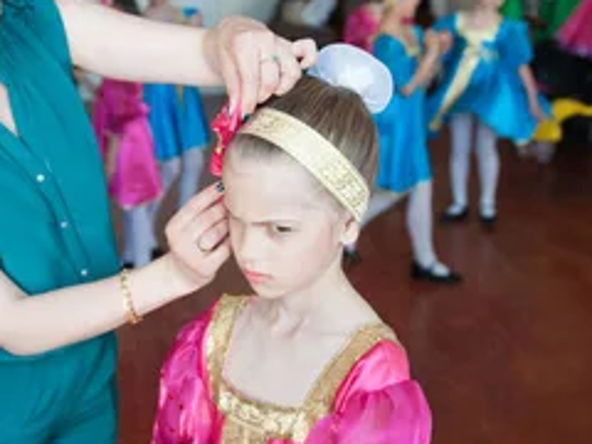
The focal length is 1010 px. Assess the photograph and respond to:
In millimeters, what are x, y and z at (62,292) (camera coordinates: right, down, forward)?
(-281, 85, 1205)

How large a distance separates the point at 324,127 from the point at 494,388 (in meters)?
2.52

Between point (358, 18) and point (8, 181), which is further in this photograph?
point (358, 18)

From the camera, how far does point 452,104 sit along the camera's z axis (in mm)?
5246

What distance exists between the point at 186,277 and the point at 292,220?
0.47ft

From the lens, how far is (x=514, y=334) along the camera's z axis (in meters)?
3.97

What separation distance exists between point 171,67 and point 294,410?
1.60 feet

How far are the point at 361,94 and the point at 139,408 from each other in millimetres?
2352

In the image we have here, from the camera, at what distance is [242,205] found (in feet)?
3.85

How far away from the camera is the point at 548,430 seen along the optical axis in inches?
127

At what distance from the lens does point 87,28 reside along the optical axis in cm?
140

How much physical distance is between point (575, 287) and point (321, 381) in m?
3.40

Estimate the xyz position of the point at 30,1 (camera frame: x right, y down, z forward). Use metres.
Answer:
(-0.37, -0.31, 1.40)

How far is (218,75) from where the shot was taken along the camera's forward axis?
1.31 m

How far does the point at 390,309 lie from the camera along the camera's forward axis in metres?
4.25

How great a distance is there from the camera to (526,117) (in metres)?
5.15

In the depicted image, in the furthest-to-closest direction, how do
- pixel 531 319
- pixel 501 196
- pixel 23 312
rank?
pixel 501 196 > pixel 531 319 > pixel 23 312

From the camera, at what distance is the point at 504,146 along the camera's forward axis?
7.48 meters

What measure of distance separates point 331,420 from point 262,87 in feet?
1.35

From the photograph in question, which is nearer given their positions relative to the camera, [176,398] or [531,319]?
[176,398]

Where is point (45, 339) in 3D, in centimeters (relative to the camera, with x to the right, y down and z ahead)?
(-30, 14, 121)

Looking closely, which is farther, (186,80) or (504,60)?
(504,60)

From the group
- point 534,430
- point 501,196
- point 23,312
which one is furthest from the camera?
point 501,196
